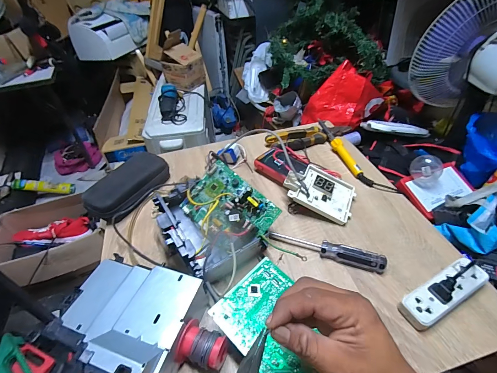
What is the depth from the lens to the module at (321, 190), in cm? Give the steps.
Edges: (284, 181), (350, 216)
Actual size across the line of sight ≈ 15.0 cm
Apparent size = sqrt((350 - 284)^2 + (216 - 181)^2) = 75 px
Focal length ≈ 270 px
Distance = focal length * actual size / apparent size = 270 * 15.0 / 75 = 54.0 cm
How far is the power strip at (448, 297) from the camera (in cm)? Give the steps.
Edges: (406, 320), (478, 265)
Actual size across the line of sight ≈ 13.3 cm
Apparent size = sqrt((478 - 406)^2 + (320 - 265)^2) = 91 px
Distance = focal length * actual size / apparent size = 270 * 13.3 / 91 = 39.5 cm
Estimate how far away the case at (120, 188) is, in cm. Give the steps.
Edges: (90, 216), (163, 158)
Actual size across the line of sight ≈ 20.3 cm
Apparent size = sqrt((163 - 90)^2 + (216 - 158)^2) = 93 px
Distance = focal length * actual size / apparent size = 270 * 20.3 / 93 = 58.9 cm
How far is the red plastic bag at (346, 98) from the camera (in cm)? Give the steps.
Edges: (354, 67), (301, 125)
Actual size across the line of sight ≈ 33.6 cm
Apparent size = sqrt((354 - 301)^2 + (125 - 67)^2) = 79 px
Distance = focal length * actual size / apparent size = 270 * 33.6 / 79 = 114.8 cm
